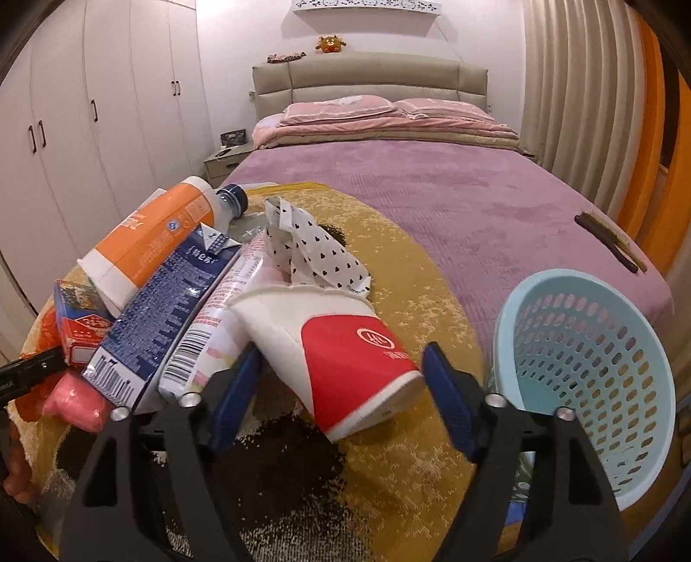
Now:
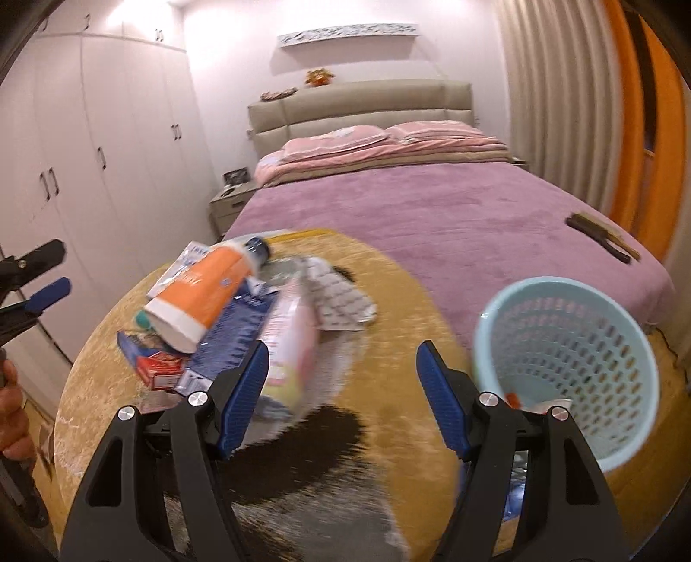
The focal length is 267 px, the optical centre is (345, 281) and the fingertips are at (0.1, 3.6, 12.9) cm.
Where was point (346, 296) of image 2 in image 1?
[332, 260]
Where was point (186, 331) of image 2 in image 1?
[110, 290]
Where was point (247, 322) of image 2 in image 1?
[189, 285]
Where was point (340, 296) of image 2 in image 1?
[324, 259]
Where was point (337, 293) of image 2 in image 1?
[320, 254]
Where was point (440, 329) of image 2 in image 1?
[457, 318]
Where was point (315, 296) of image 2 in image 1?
[288, 255]
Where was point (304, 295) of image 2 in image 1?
[271, 253]
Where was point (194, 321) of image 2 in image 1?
[123, 277]
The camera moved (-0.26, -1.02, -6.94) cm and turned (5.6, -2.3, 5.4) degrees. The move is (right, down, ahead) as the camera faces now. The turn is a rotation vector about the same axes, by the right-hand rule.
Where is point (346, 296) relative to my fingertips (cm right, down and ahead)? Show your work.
Match in image 1: (332, 260)
Lens distortion: small
Corrected for the turn = (332, 260) rotated by (-5.6, 2.3, -5.4) degrees = (342, 287)
Parallax in y = 287 - 296 = -9 px, too small to triangulate
Depth by eye ~ 24.0 cm
Right of the camera = (x - centre x) * depth / focal length = (346 - 345) * 24.0 / 267 = 0.1 cm
Down from the camera = (y - centre y) * depth / focal length = (296 - 281) * 24.0 / 267 = 1.3 cm
From the fingertips = (right, down, depth) - fingertips = (0.1, 1.3, 24.0) - (0.1, 3.6, 12.9) = (0.0, -2.3, 11.1) cm
Between the fingers? no
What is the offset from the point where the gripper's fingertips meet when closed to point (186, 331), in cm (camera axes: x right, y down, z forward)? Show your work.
Match in image 1: (110, 290)
Lens distortion: too large to triangulate
Depth by eye ~ 17.6 cm
Right of the camera ~ -12.2 cm
Down from the camera ~ 3.8 cm
From the fingertips = (right, down, depth) - fingertips = (-12.2, 3.8, 17.6) - (0.1, 3.6, 12.9) = (-12.3, 0.2, 4.7) cm
Between the fingers? no
